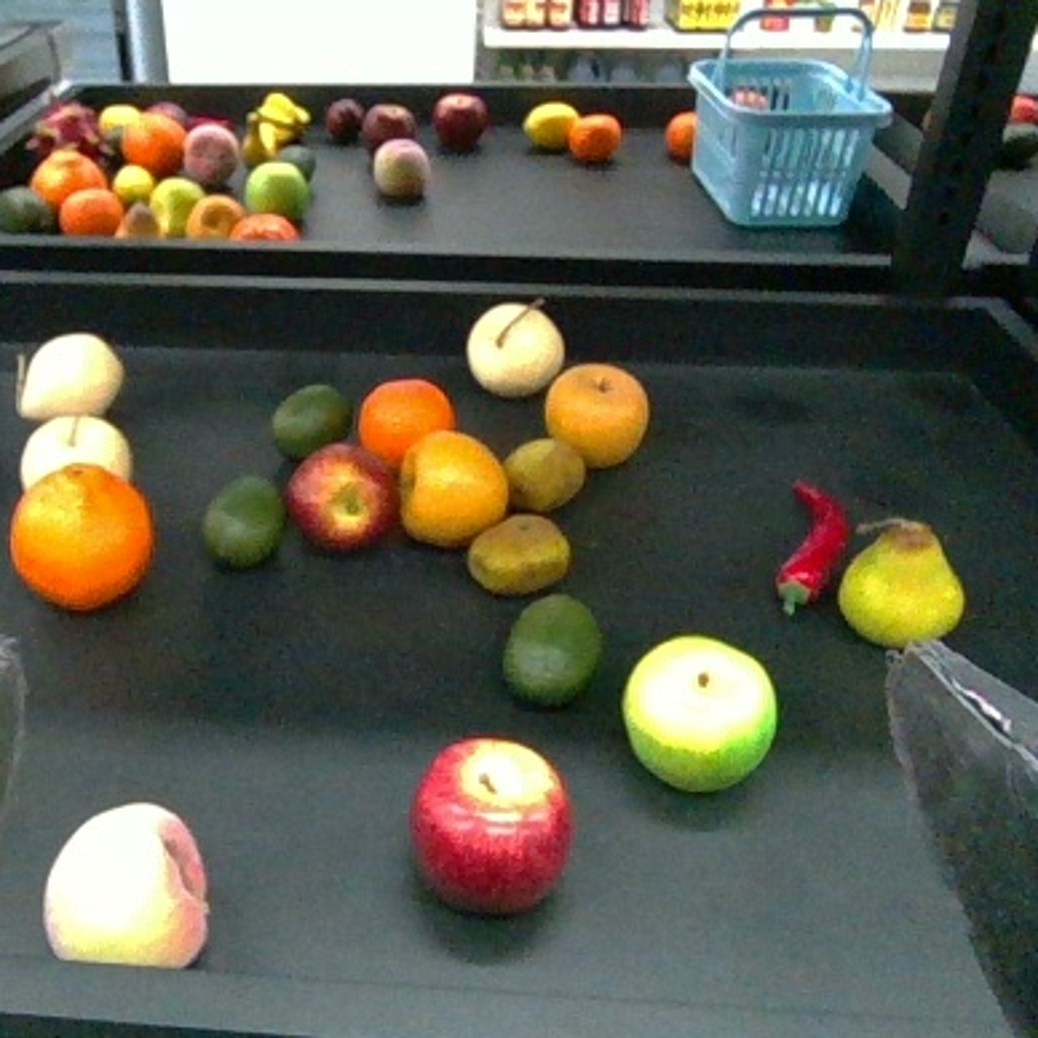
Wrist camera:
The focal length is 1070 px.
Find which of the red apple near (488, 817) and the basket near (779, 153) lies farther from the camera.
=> the basket
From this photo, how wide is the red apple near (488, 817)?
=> 7.7cm
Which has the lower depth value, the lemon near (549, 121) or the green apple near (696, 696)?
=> the green apple
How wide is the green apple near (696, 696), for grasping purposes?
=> 8.2cm
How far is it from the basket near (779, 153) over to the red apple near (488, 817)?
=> 110.4cm
